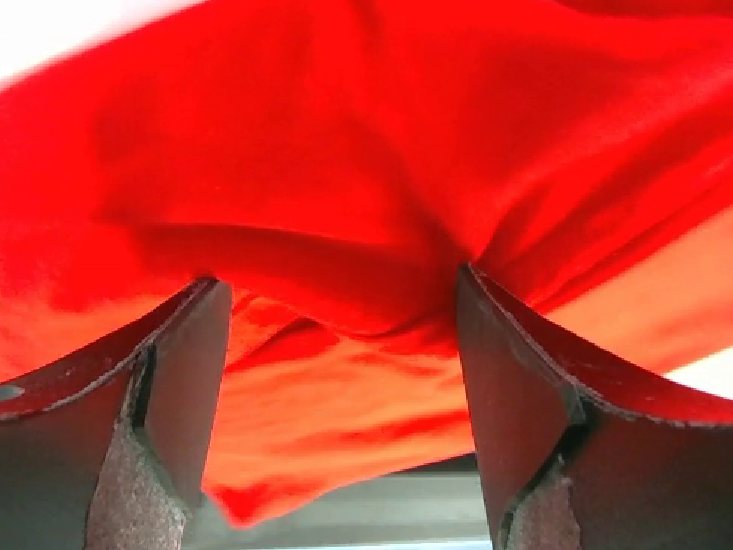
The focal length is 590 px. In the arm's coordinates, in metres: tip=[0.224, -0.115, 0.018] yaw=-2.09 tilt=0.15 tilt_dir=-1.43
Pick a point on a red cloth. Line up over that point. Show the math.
Red cloth: pixel (359, 123)
Going straight down, the gripper lands at: (338, 281)
Gap right in the picture ≈ 0.005 m
Gap up in the picture ≈ 0.047 m
Picture right, in the arm's axes = (cos(yaw), sin(yaw)) = (cos(-2.09), sin(-2.09)) = (-0.496, -0.868)
Picture up, in the arm's axes = (-sin(yaw), cos(yaw)) = (0.868, -0.496)
Move = gap right × picture right + gap up × picture up = 0.005 × (-0.496, -0.868) + 0.047 × (0.868, -0.496) = (0.038, -0.028) m
Target = tip + move = (0.224, -0.115) + (0.038, -0.028) = (0.262, -0.143) m
Length of the move = √(0.038² + (-0.028)²) = 0.047 m
Lined up to begin with (within 0.02 m)? 0.047 ≥ 0.02, so no
